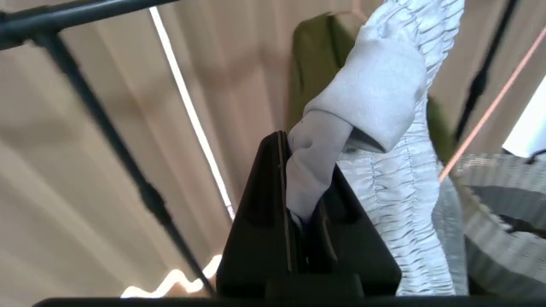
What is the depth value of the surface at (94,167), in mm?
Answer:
Around 651 mm.
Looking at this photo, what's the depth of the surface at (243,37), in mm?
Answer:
Around 555 mm.
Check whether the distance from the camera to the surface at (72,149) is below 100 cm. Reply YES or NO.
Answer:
YES.
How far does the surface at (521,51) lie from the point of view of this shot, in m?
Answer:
Around 0.82 m.
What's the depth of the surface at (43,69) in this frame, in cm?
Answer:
Around 49 cm.
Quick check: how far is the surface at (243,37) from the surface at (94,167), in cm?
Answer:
Around 46 cm.
